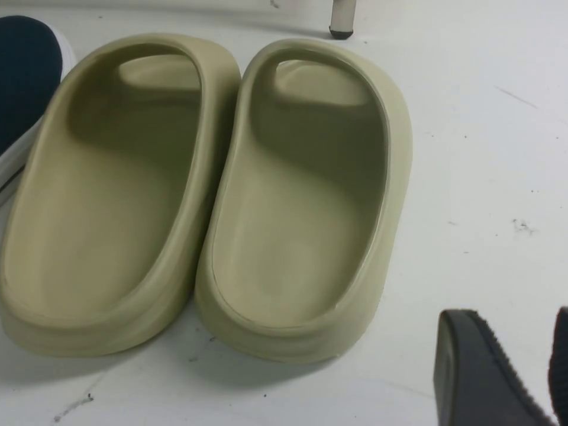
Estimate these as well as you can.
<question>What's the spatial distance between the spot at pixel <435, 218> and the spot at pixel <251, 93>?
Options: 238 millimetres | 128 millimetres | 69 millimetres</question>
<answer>128 millimetres</answer>
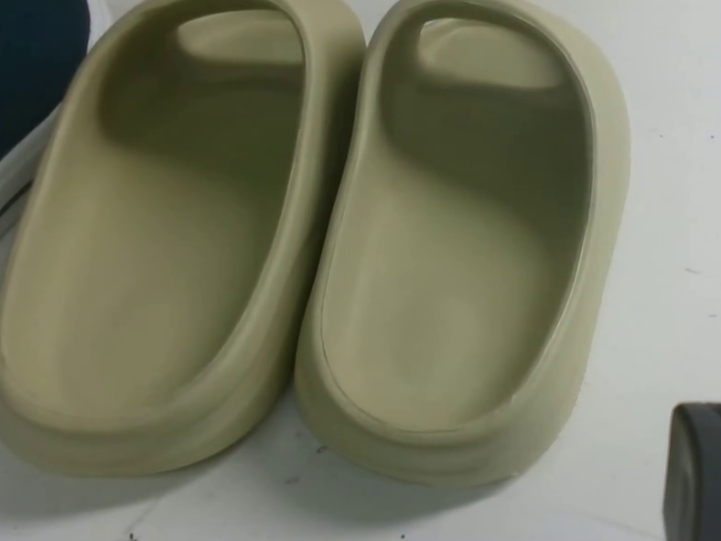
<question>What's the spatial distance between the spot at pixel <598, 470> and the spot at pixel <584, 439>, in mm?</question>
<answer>11 millimetres</answer>
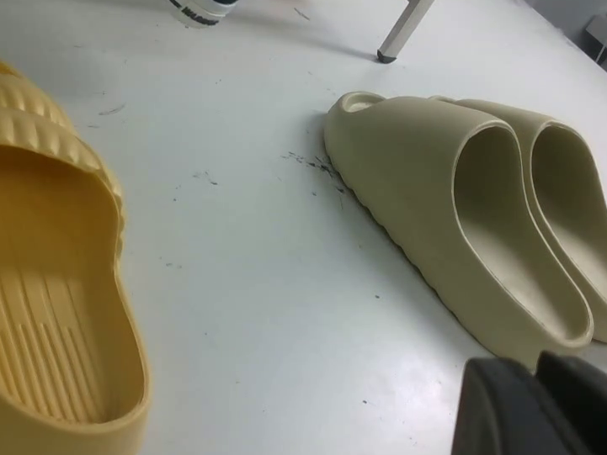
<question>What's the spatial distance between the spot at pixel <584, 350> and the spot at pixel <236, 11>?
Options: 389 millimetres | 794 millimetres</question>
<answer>389 millimetres</answer>
